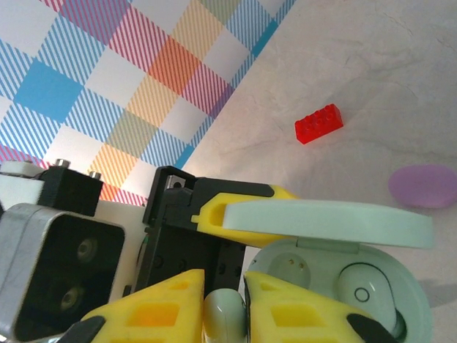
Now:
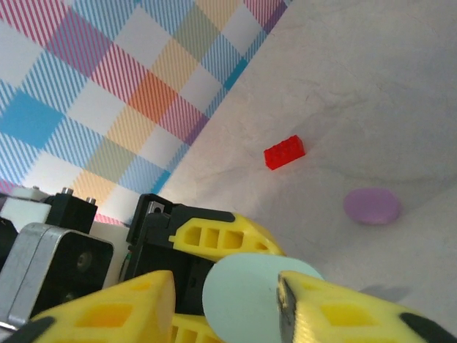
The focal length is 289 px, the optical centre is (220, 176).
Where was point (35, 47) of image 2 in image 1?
[49, 12]
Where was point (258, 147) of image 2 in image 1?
[288, 119]
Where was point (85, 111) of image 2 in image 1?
[104, 82]
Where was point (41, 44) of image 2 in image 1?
[55, 9]
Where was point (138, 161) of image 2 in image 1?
[161, 135]
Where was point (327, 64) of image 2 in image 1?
[373, 18]
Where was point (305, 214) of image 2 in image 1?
[341, 194]
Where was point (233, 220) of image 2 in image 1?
moved
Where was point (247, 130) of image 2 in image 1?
[277, 99]
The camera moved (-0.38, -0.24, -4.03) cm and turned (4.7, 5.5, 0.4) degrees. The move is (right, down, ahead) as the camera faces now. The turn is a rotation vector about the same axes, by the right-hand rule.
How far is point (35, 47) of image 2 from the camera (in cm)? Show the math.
Match in image 1: (49, 12)
Lens distortion: small
Without the rotation = (49, 12) rotated by (-4.7, -5.5, -0.4) degrees = (17, 34)
Disparity in x = 17 − 35 = -18 px
Pixels from centre = 17 − 220 = -203 px
Depth = (focal length × move right − pixels from centre × move ahead) / disparity = (289 × (-0.38) − (-203) × (-4.03)) / (-18) = (-109.82 − 818.09) / (-18) = -927.91 / (-18) = 51.6 cm
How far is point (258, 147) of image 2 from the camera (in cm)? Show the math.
Match in image 1: (288, 119)
Lens distortion: small
Without the rotation = (288, 119) rotated by (-4.7, -5.5, -0.4) degrees = (258, 144)
Disparity in y = 144 − 147 = -3 px, too small to triangulate
Depth ≈ 53.7 cm
